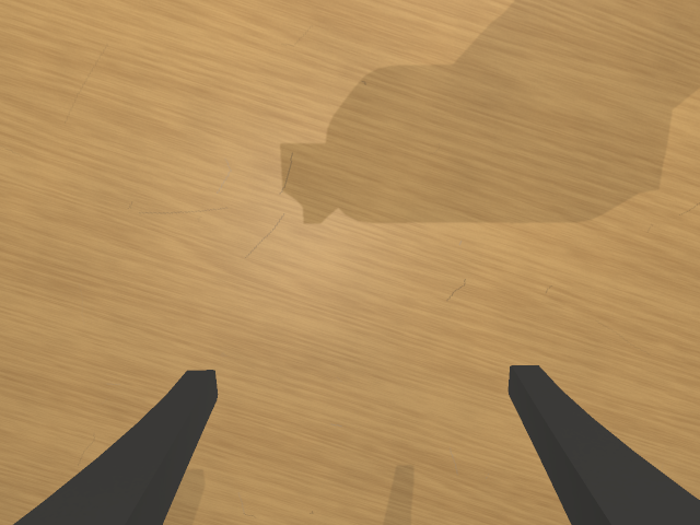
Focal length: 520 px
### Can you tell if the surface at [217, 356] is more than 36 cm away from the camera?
No

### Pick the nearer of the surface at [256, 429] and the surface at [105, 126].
The surface at [105, 126]

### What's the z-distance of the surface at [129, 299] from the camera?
25.3 cm

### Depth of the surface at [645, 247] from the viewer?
23.2 cm

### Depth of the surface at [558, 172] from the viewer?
22.5 cm

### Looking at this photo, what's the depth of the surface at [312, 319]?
25.1 cm

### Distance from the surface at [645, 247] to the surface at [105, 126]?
24.7 cm

